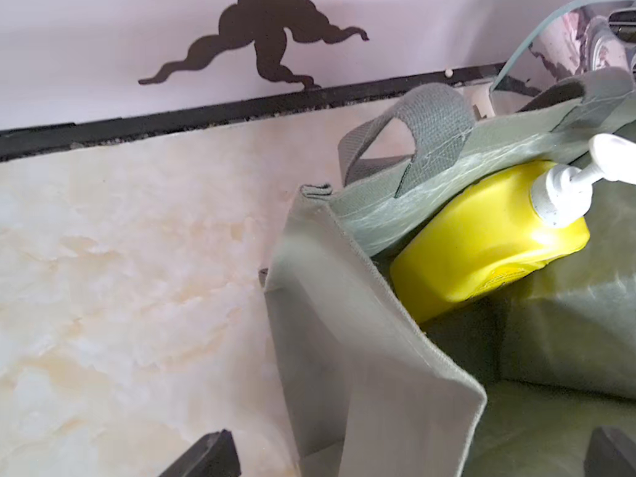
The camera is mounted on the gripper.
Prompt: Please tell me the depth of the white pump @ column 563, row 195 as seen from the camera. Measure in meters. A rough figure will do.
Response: roughly 0.23 meters

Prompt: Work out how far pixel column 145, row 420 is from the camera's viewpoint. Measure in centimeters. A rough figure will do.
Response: roughly 40 centimeters

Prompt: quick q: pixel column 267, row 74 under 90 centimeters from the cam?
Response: yes

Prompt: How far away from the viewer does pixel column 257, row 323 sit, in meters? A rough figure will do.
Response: roughly 0.43 meters

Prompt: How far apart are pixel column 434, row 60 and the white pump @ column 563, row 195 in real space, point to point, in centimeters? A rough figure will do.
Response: roughly 42 centimeters

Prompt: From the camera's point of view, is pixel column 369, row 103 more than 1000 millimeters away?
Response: no

